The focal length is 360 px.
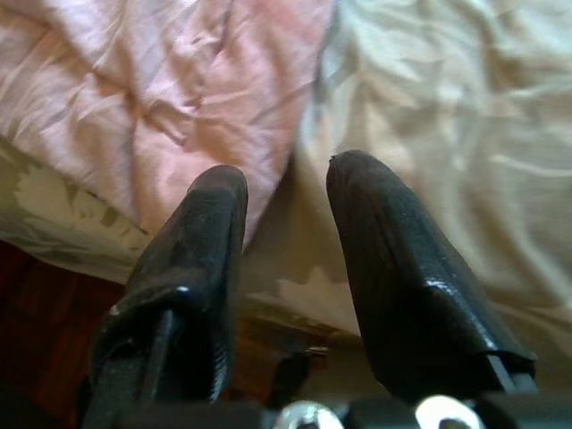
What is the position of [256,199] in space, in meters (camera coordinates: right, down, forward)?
(-0.010, -0.005, 0.139)

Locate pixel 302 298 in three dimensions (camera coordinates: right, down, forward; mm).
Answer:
(10, 42, 172)

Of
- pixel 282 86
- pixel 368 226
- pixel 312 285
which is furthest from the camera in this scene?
pixel 312 285

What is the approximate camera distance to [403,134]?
149 millimetres

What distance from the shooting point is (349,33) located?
0.158 m

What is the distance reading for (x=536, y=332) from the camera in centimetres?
14.8

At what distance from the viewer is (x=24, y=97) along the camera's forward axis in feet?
0.538

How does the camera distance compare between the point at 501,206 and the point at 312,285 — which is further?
the point at 312,285

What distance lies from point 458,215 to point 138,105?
0.470 feet

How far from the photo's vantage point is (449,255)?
61 millimetres

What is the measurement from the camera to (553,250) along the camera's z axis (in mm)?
140

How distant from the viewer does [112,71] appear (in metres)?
0.154

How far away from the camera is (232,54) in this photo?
0.145 metres

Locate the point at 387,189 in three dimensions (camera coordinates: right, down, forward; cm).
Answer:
(2.1, -0.5, 7.3)

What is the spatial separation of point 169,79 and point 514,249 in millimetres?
159

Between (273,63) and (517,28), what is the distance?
111 mm

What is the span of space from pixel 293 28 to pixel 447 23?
7.2cm

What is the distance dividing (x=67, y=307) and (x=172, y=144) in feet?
3.001

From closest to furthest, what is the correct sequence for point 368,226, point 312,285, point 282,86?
point 368,226 < point 282,86 < point 312,285

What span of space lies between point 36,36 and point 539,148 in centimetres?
22.4

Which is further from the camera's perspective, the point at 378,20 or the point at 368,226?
the point at 378,20

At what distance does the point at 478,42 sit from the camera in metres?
0.155
